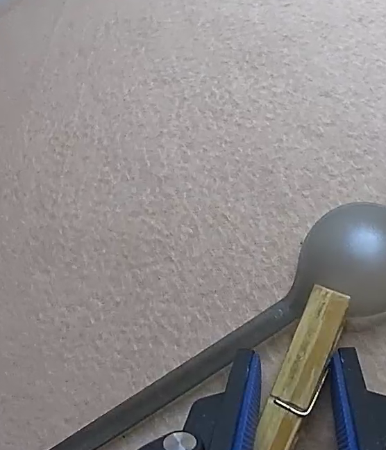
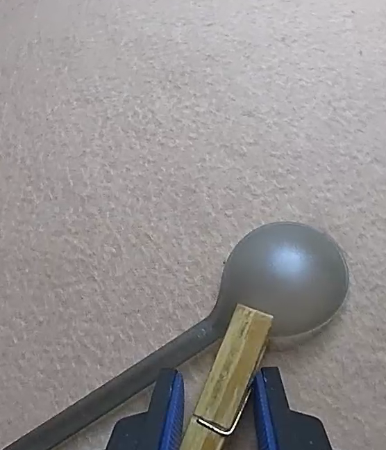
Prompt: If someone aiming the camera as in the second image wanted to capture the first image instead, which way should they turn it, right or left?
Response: left

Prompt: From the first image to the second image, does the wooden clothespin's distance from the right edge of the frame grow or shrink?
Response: grow

